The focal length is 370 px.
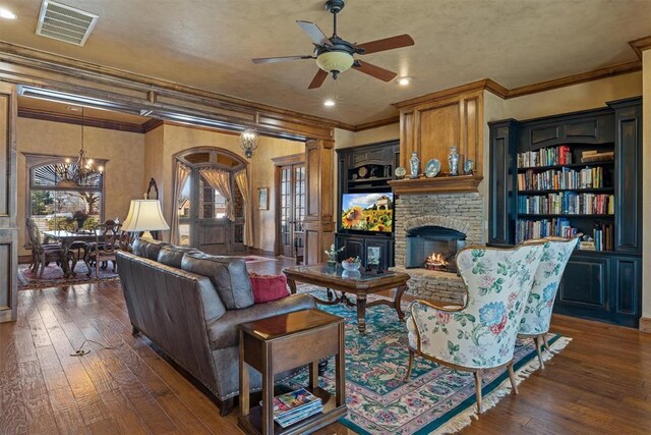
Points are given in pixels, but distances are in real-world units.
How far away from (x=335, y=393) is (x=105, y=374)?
179cm

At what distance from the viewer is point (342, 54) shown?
287 centimetres

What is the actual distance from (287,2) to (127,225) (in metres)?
2.69

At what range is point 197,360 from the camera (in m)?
2.43

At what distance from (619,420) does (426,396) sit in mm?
1132

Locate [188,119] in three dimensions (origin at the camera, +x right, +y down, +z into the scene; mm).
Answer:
(-2083, -1486, 5605)

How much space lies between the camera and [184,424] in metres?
2.18

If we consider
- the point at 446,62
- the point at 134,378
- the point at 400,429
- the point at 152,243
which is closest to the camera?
the point at 400,429

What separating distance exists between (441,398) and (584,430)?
0.79 metres

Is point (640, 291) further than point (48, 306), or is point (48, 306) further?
point (48, 306)

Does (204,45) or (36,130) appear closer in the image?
(204,45)

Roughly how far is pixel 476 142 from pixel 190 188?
7084 millimetres

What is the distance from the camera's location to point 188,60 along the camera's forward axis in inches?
172

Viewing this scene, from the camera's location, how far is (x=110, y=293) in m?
5.48

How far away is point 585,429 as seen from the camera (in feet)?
7.04

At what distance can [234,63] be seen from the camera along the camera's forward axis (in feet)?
14.6

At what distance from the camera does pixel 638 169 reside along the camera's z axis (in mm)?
3977

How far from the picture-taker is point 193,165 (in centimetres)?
940

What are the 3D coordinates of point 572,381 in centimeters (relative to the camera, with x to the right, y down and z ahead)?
(184, 122, 274)

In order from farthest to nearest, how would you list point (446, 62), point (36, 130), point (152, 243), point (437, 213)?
point (36, 130) > point (437, 213) > point (446, 62) > point (152, 243)

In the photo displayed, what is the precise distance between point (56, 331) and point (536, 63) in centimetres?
613

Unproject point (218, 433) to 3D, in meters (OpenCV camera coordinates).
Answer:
(-0.61, 1.23, 2.10)

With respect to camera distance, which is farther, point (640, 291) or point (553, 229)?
point (553, 229)
